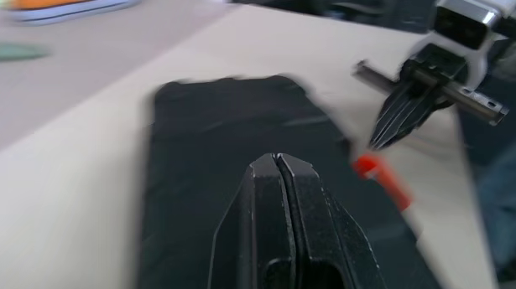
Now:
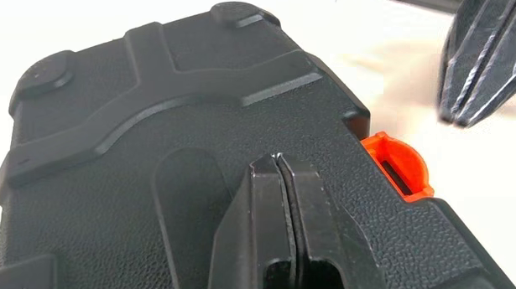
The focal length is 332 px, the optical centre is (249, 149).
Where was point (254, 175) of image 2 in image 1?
on the gripper
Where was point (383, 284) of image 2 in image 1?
on the gripper
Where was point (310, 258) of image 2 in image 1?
on the gripper
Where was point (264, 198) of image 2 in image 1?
on the gripper
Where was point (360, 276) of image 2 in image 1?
on the gripper
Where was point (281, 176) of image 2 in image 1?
on the gripper
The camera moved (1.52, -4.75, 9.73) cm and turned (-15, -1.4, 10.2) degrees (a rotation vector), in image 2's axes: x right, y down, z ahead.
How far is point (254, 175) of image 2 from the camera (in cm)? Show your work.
Match in image 1: it moves with the camera, so can't triangulate
Depth ~ 7.6 cm
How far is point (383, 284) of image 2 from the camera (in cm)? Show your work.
Match in image 1: it moves with the camera, so can't triangulate
Depth ~ 5.7 cm
